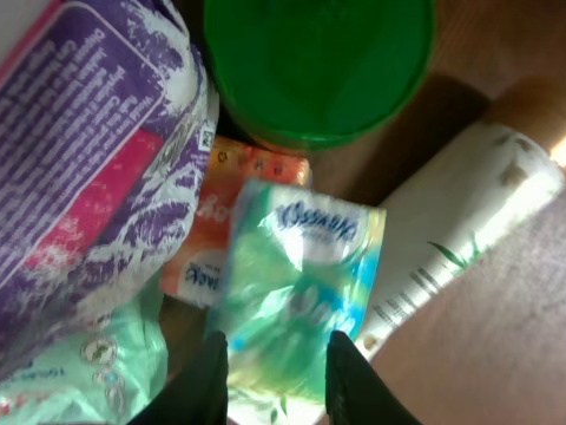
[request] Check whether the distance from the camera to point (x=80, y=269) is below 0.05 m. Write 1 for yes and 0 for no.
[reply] 0
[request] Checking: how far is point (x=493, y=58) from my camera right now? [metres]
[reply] approximately 0.198 m
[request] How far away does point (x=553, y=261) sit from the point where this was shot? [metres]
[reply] approximately 0.213 m
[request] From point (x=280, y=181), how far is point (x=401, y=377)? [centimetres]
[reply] approximately 13.6 cm
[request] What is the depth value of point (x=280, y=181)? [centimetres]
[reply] approximately 15.2 cm
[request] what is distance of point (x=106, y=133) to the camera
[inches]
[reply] approximately 2.7 in
